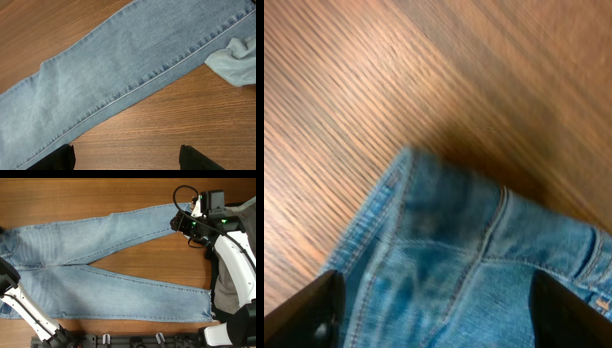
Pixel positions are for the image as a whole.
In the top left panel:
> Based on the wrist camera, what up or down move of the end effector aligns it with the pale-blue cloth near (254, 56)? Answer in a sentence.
Relative to where the jaws point in the wrist view, the pale-blue cloth near (254, 56) is 1.0 in up.
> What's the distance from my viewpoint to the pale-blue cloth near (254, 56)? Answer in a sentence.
Looking through the camera, the pale-blue cloth near (254, 56) is about 8.2 in away.
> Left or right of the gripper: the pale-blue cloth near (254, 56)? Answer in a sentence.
To line up with the pale-blue cloth near (254, 56), the gripper must shift right.
